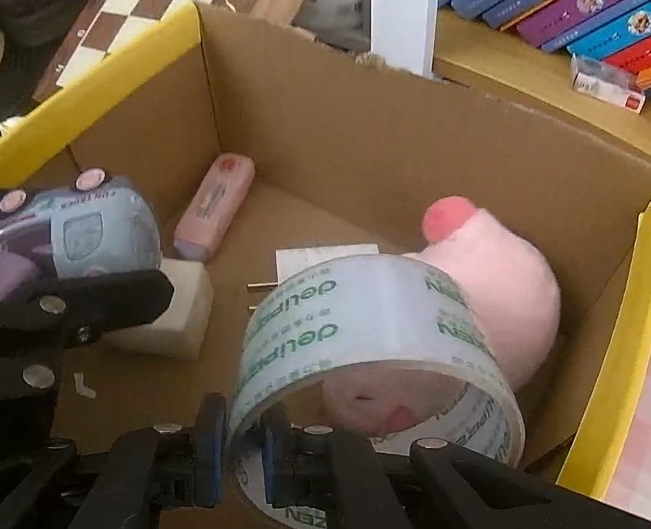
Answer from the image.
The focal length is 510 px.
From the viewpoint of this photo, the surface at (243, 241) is 28.9 centimetres away.
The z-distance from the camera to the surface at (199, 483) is 8.9 centimetres.
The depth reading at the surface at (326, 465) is 8.8 centimetres.
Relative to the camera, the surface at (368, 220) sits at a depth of 28.3 centimetres.
